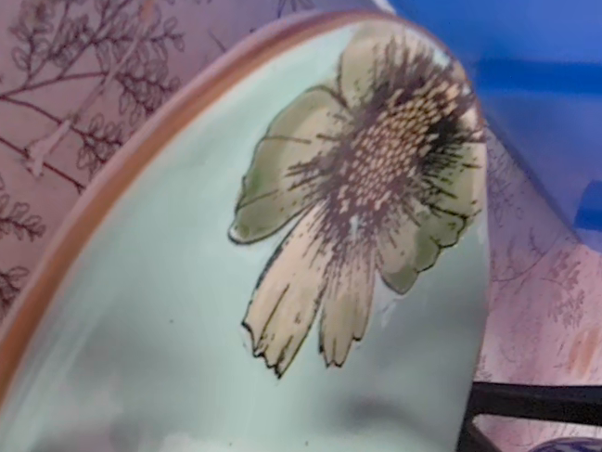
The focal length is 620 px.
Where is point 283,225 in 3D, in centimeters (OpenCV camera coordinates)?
(-0.5, 0.0, 12.5)

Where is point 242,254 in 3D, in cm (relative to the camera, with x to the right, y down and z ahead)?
(-1.2, 0.5, 12.0)

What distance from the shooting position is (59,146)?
0.355 feet

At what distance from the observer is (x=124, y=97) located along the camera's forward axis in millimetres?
119

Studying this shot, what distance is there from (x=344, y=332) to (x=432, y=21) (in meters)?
0.086

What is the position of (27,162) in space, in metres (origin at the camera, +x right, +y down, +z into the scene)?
(-0.048, -0.011, 0.103)

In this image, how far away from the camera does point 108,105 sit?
4.57 inches

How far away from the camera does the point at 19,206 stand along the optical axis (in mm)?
103

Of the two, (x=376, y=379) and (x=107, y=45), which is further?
(x=376, y=379)

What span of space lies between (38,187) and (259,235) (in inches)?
1.66

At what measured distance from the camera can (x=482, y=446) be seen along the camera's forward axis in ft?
0.755

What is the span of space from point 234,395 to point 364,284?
0.043 meters

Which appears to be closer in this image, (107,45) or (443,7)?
(107,45)

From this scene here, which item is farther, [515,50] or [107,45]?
[515,50]

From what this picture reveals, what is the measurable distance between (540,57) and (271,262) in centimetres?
10.4

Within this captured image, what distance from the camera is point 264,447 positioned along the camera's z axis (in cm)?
15.1

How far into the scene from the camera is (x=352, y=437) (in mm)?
182

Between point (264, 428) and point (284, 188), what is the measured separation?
0.059m

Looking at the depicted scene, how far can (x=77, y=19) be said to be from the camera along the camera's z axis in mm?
108

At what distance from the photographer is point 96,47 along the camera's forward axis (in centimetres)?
11.2

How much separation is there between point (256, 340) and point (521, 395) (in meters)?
0.124
